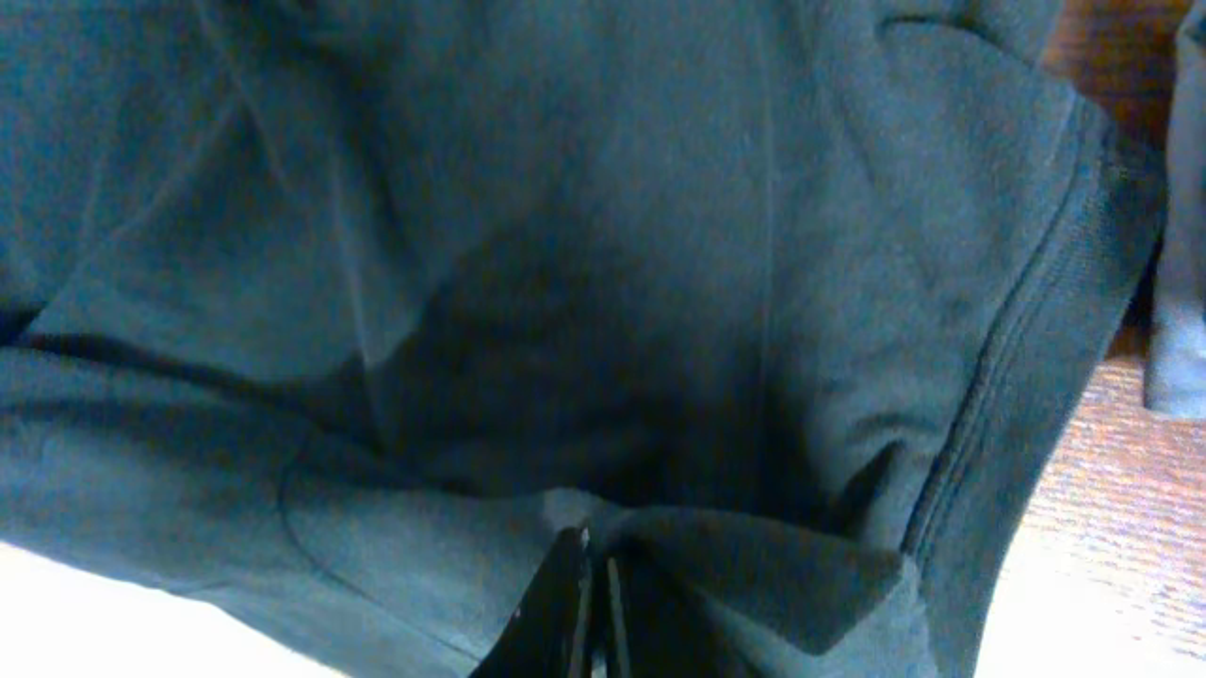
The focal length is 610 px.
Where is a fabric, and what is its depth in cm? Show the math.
Pixel: (1178, 338)
Edges: (1175, 83), (1175, 417)
Apparent span = 417 - 83 = 334 px
Real span ~ 7.9 cm
Depth = focal length * real span / apparent span = 610 * 7.9 / 334 = 14.4 cm
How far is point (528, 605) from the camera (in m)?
0.07
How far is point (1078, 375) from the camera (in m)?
0.16
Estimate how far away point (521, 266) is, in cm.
21.3
